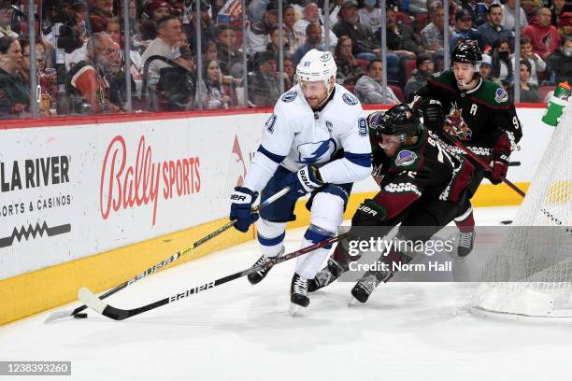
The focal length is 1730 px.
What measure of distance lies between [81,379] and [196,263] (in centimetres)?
453

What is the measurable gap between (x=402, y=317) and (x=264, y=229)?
4.05ft

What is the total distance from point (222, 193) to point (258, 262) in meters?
2.57

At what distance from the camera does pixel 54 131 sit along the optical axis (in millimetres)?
8024

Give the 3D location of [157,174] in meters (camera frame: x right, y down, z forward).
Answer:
(-0.73, -0.09, 9.84)

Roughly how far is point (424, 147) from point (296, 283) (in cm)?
93

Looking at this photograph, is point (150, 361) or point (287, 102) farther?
point (287, 102)

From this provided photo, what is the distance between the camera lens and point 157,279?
9368 mm

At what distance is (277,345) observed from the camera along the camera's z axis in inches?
259

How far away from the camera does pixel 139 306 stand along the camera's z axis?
8.17 metres

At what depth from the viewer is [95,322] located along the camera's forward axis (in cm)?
728

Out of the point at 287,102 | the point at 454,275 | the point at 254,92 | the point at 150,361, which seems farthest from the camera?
the point at 254,92

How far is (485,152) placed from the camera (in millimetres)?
10139

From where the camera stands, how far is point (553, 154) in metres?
7.81

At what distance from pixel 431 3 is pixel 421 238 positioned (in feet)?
23.9

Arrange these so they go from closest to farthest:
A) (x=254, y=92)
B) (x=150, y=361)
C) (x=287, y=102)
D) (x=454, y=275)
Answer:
(x=150, y=361)
(x=287, y=102)
(x=454, y=275)
(x=254, y=92)

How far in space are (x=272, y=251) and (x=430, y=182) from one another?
1003 millimetres

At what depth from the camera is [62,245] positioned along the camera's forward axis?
8084 mm

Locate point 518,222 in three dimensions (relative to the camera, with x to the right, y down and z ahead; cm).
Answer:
(101, 14, 756)

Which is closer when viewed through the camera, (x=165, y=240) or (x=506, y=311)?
(x=506, y=311)

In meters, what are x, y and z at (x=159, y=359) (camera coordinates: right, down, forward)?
(-0.45, 0.61, 6.21)

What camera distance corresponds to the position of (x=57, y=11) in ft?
30.0

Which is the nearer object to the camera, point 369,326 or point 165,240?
point 369,326
